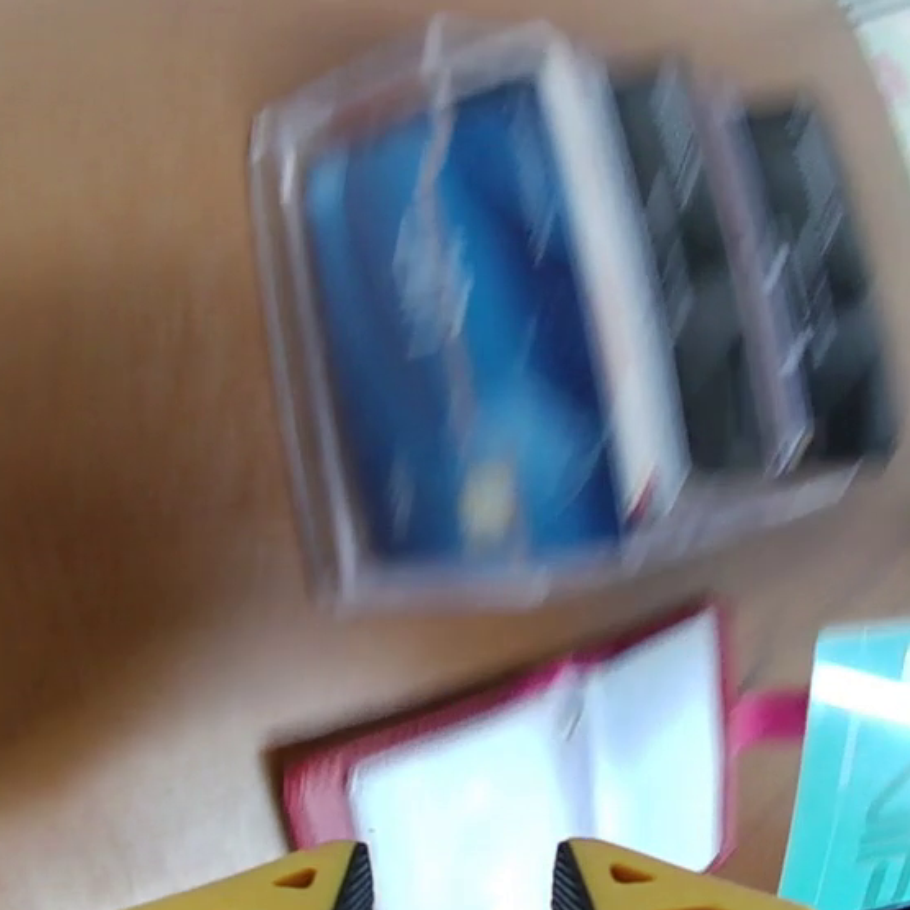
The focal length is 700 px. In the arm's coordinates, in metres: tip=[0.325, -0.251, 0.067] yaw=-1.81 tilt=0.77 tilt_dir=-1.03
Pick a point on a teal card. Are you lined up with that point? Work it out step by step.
Teal card: at (891, 763)
Going straight down, the gripper lands at: (332, 759)
Offset right in the picture ≈ 0.087 m
Offset up in the picture ≈ -0.002 m
Picture right, in the arm's axes = (cos(yaw), sin(yaw)) = (cos(-1.81), sin(-1.81)) = (-0.237, -0.972)
Picture up, in the arm's axes = (-sin(yaw), cos(yaw)) = (0.972, -0.237)
Move = offset right × picture right + offset up × picture up = 0.087 × (-0.237, -0.972) + (-0.002) × (0.972, -0.237) = (-0.023, -0.084) m
Target = tip + move = (0.325, -0.251) + (-0.023, -0.084) = (0.302, -0.335) m
Distance to move = √((-0.023)² + (-0.084)²) = 0.087 m
Lined up (within 0.02 m)? 0.087 ≥ 0.02, so no
